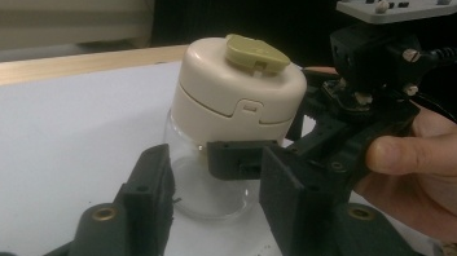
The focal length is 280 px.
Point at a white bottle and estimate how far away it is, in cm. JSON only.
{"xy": [241, 82], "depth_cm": 14.6}
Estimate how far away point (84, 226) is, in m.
0.066
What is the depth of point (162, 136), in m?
0.285
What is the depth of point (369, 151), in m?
0.144
